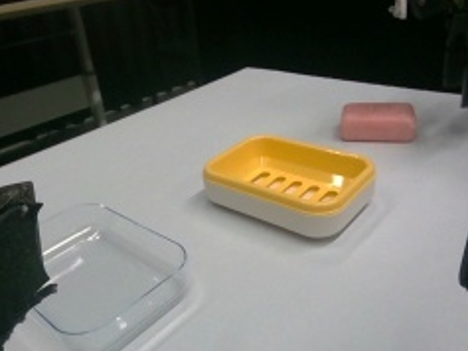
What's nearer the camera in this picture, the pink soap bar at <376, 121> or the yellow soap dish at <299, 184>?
yellow soap dish
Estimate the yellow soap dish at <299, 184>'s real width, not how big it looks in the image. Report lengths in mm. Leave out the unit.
137
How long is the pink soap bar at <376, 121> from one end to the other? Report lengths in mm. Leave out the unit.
73
